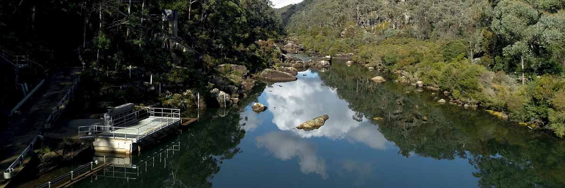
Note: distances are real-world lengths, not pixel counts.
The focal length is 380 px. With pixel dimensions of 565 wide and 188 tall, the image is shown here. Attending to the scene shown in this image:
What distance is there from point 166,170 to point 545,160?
89.2 ft

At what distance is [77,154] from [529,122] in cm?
3693

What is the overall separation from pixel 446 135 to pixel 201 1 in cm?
4423

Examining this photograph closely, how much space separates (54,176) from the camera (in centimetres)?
1992

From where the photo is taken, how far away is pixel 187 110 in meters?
38.2

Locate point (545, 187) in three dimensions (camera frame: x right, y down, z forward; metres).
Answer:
(16.20, 5.79, 23.50)

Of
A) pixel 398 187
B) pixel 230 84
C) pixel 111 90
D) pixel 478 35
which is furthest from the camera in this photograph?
pixel 478 35

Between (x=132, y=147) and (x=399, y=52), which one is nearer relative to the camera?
(x=132, y=147)

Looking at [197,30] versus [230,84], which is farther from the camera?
[197,30]

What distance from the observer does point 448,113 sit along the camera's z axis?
141 ft

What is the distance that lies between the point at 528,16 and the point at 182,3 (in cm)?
4338

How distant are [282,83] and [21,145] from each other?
46774mm

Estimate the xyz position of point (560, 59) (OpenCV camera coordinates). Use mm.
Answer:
(28160, -3499, 38562)

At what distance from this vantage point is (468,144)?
32844 millimetres

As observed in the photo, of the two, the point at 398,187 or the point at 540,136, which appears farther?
the point at 540,136

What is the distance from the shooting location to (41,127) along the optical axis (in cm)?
2223

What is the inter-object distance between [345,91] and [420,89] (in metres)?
11.2

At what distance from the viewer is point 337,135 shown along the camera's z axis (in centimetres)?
3472

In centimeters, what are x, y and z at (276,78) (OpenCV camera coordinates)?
(-111, -276, 6669)

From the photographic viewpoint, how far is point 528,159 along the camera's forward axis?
2862 cm

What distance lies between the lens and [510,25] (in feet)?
136

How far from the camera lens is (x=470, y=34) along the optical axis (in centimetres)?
7275

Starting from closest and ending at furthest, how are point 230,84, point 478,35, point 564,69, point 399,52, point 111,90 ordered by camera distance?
point 111,90 → point 564,69 → point 230,84 → point 478,35 → point 399,52
